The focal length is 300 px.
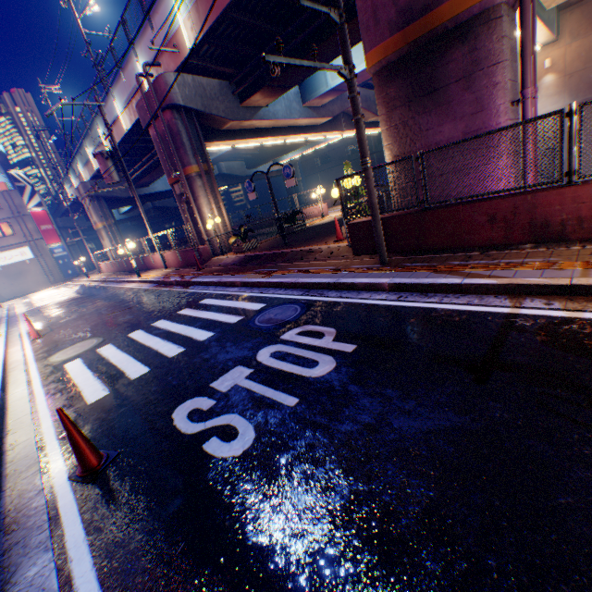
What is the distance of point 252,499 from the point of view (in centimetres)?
254

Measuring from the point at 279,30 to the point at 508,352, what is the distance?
16.5 meters

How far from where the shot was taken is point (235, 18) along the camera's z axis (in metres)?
11.9

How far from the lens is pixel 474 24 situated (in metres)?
6.30

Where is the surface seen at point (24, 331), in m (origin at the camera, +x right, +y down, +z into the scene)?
(-11.95, 1.57, 13.03)

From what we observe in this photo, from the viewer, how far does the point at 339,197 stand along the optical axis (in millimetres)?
8266

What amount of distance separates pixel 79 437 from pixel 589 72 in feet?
87.5

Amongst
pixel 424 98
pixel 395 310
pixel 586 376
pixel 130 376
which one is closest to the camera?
pixel 586 376

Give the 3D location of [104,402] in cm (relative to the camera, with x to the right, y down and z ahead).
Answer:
(-316, 176, 487)

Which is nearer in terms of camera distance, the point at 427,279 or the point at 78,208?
the point at 427,279

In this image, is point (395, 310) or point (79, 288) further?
point (79, 288)

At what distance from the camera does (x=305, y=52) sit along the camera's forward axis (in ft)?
43.6

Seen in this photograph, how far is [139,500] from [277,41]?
646 cm

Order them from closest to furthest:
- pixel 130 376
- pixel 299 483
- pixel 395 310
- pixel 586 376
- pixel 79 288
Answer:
1. pixel 299 483
2. pixel 586 376
3. pixel 395 310
4. pixel 130 376
5. pixel 79 288

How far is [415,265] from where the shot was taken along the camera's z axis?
6.62 metres

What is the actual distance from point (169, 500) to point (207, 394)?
5.28 ft

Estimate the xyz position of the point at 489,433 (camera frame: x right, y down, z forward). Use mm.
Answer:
(1652, 1171, 2523)

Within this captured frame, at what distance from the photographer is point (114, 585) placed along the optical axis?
2172mm

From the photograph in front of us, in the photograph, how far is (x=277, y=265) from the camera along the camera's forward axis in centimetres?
1068

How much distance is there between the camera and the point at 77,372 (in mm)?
6539

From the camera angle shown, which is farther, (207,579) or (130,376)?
(130,376)

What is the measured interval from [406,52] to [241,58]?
1158 cm

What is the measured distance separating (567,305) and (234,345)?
5.15 metres
